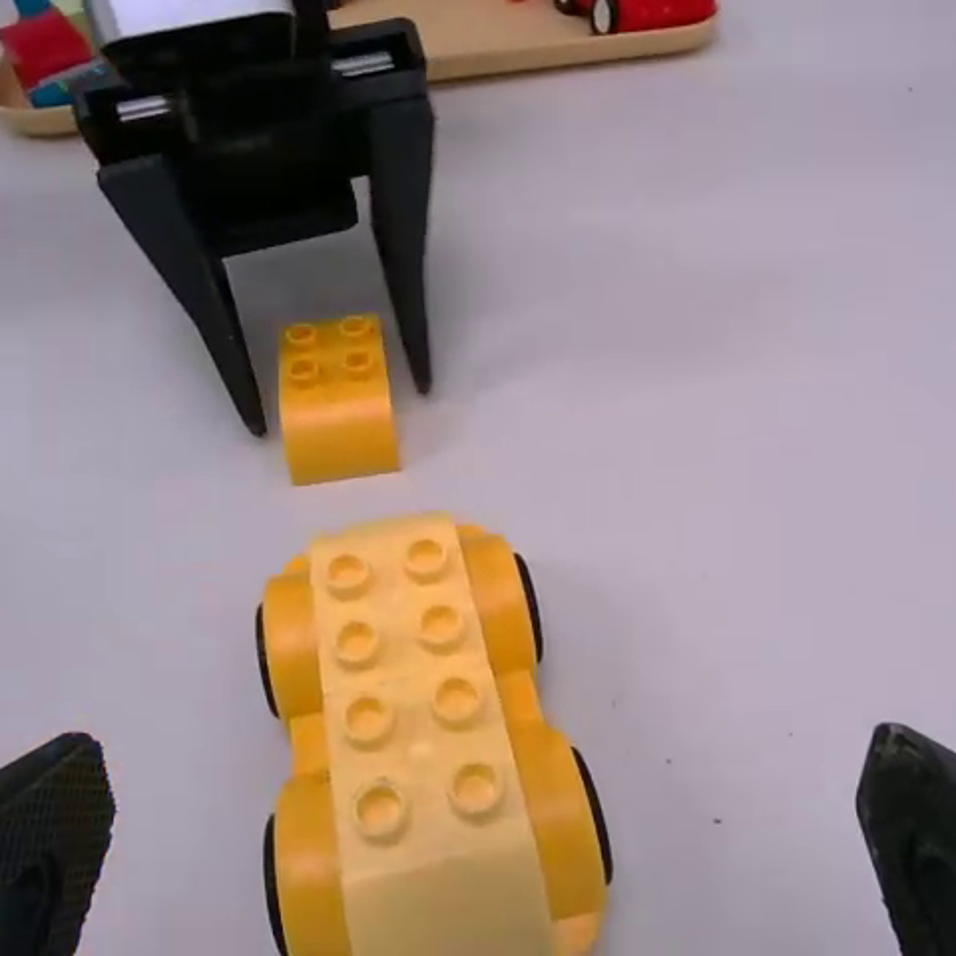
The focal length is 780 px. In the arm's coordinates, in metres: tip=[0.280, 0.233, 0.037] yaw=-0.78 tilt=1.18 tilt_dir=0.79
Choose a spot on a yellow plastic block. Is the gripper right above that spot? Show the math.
Yellow plastic block: at (335, 379)
Spot straight below the gripper: (488, 868)
Error right in the image: about -0.042 m
Error up in the image: about 0.135 m
Image right, in the arm's axes = (cos(yaw), sin(yaw)) = (cos(-0.78), sin(-0.78)) = (0.711, -0.703)
Image up, in the arm's axes = (-sin(yaw), cos(yaw)) = (0.703, 0.711)
Move = error right * image right + error up * image up = -0.042 * (0.711, -0.703) + 0.135 * (0.703, 0.711) = (0.065, 0.126) m
New position = tip + move = (0.280, 0.233) + (0.065, 0.126) = (0.345, 0.359) m
Length of the move = sqrt(0.065^2 + 0.126^2) = 0.142 m
Lined up (within 0.02 m)? 0.142 >= 0.02, so no
